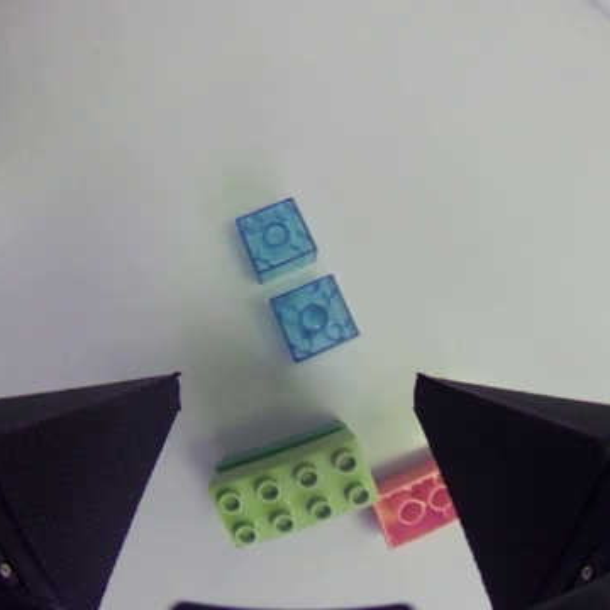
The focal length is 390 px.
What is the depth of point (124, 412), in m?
0.078
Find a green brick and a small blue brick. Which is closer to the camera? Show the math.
Green brick: at (292, 488), depth: about 13.6 cm
Small blue brick: at (310, 310), depth: about 17.3 cm
Comparison: 13.6 < 17.3
Closer: green brick
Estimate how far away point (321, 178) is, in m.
0.213
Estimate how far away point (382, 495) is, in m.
0.154
